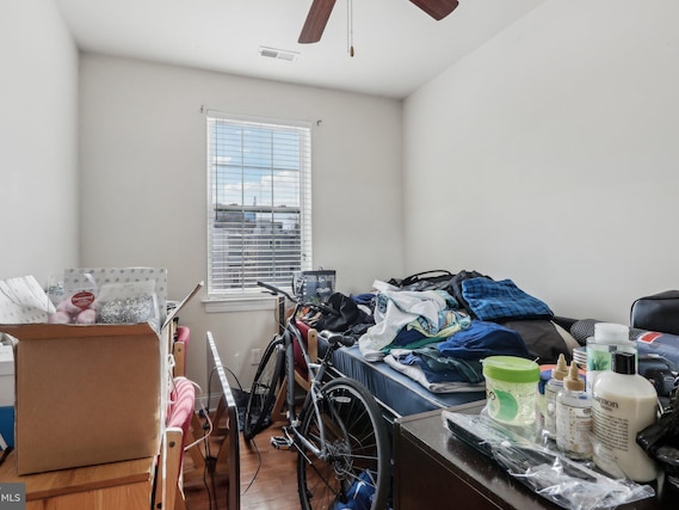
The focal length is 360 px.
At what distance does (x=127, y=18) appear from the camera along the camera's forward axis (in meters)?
2.25

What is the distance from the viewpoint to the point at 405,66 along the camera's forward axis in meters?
2.97

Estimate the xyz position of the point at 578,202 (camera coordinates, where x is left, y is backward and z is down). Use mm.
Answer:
(-1324, -2090, -292)

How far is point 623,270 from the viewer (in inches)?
73.9

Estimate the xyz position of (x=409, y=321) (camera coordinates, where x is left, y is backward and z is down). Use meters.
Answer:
(-0.35, -1.85, 0.34)

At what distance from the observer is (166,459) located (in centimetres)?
99

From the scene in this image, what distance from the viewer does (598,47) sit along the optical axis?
1.97 metres

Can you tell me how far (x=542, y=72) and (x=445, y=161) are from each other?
945 mm

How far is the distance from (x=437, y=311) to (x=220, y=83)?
2491 mm

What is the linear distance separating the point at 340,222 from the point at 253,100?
4.22 ft

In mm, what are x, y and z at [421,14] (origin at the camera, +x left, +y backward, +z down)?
(-509, -2299, -1496)

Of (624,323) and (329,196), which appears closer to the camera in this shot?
(624,323)

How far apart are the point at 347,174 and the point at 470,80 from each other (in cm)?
124

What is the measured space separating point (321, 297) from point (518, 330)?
1528 mm

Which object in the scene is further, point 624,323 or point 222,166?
point 222,166

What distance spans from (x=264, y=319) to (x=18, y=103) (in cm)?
208

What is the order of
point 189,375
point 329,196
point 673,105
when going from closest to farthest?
point 673,105 → point 189,375 → point 329,196

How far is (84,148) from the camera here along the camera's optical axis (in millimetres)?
2573

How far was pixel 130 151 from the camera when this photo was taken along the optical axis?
269cm

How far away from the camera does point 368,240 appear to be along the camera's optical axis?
3.48m

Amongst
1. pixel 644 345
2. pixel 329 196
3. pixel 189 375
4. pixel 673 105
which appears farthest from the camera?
pixel 329 196

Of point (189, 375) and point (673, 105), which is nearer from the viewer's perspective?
point (673, 105)

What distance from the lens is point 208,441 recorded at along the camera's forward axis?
7.60 feet
